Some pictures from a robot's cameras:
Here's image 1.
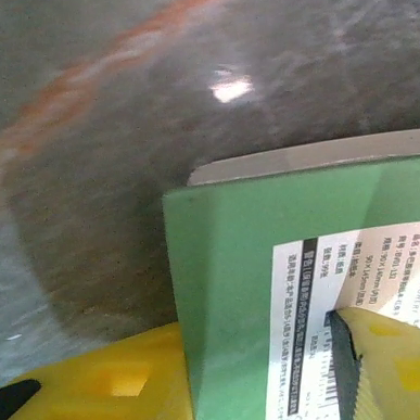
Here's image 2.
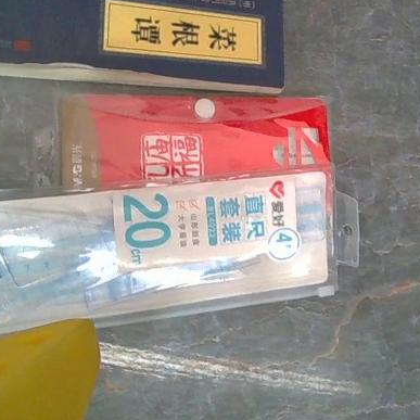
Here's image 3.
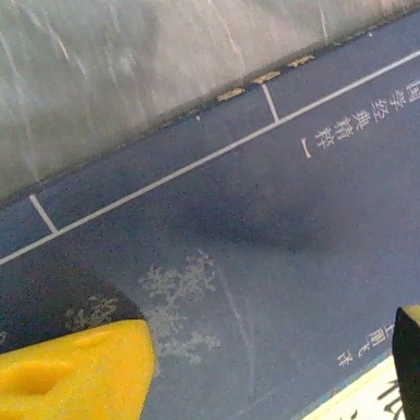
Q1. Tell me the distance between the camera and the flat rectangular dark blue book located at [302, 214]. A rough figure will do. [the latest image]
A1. 10 cm

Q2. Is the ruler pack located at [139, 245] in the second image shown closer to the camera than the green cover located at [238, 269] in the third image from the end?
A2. no

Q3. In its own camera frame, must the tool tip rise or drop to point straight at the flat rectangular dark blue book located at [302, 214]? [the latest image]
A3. up

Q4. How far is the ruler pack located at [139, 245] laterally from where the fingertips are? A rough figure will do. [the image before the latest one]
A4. left 8 cm

